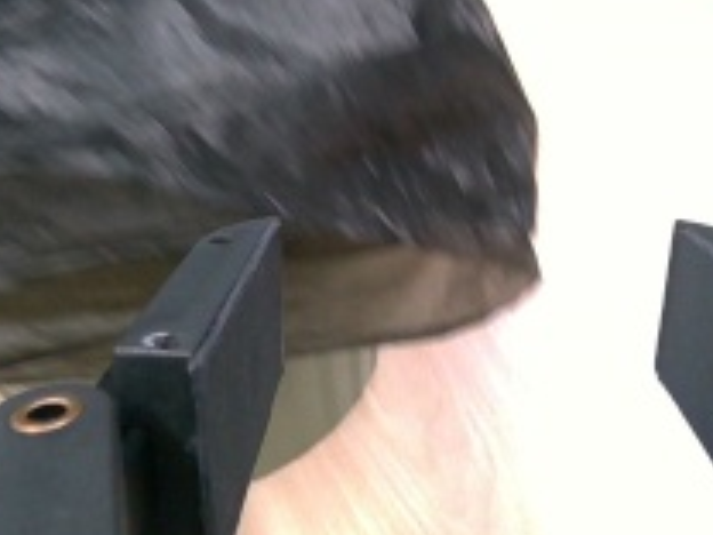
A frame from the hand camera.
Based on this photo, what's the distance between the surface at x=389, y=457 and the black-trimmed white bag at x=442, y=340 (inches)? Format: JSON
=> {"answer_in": null}
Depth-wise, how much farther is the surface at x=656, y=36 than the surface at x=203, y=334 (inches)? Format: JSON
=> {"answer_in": 16.4}
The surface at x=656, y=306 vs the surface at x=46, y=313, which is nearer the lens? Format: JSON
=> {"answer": "surface at x=46, y=313"}
